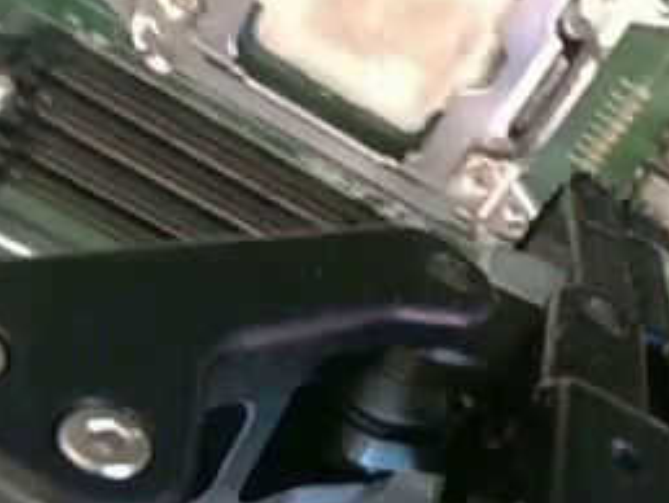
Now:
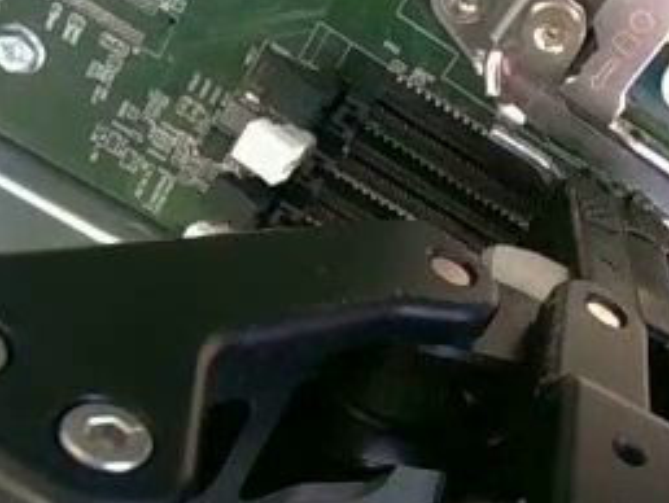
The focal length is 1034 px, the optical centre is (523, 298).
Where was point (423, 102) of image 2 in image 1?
[98, 58]
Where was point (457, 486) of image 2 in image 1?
on the gripper
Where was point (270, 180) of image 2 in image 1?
out of view
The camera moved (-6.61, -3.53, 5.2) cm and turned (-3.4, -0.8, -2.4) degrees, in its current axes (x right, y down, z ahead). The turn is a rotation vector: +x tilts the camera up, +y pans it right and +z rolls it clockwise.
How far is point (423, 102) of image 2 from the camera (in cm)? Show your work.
Same point in image 1: (98, 58)
Lens distortion: small
With the camera's turn undone = (98, 58) rotated by (3.4, 0.8, 2.4) degrees = (120, -24)
Parallax in x = 120 − 423 = -303 px
Pixels from centre = 120 − 523 = -403 px
Depth = (focal length × move right − pixels from centre × move ahead) / parallax = (1034 × (-6.61) − (-403) × 5.2) / (-303) = (-6834.74 − (-2095.6)) / (-303) = -4739.14 / (-303) = 15.6 cm
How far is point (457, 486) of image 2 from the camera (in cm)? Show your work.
Same point in image 1: it moves with the camera, so can't triangulate
Depth ≈ 11.0 cm
